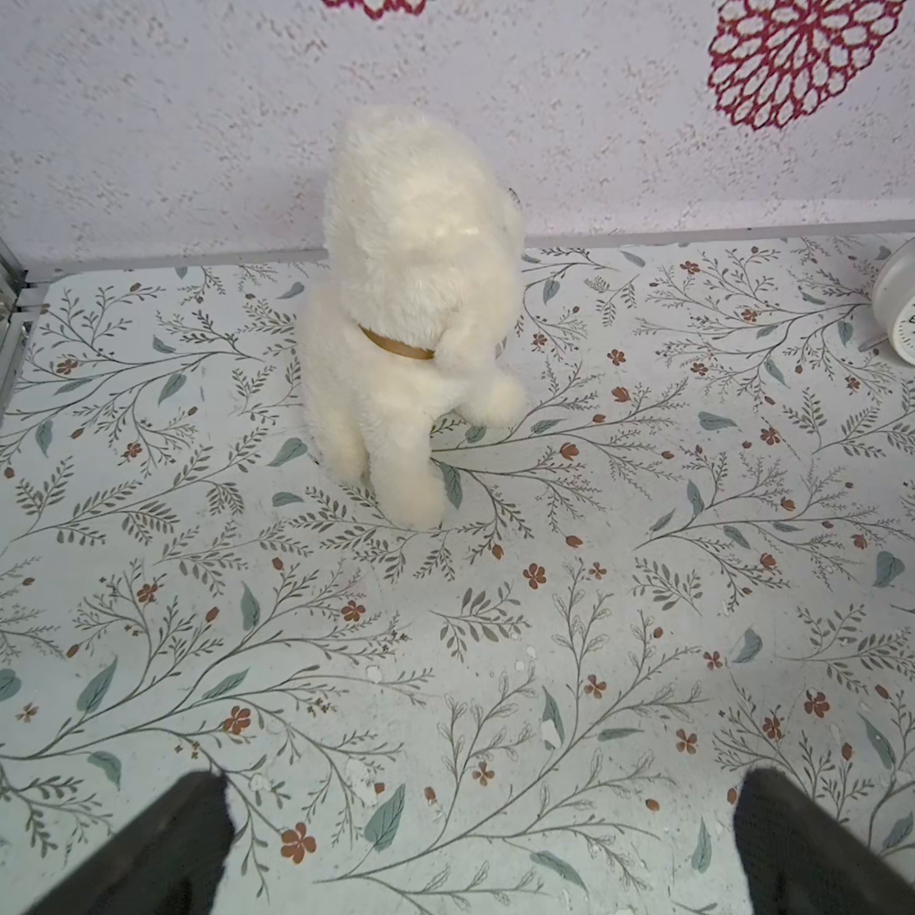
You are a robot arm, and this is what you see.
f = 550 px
With respect to the fingers, the white plush dog at column 405, row 323 is located on the left.
From the hand camera's perspective, the white plush dog at column 405, row 323 is offset from the gripper centerline by 3.1 cm up.
Along where the gripper points, the separation between its tips and the white plush dog at column 405, row 323 is 23.0 cm.
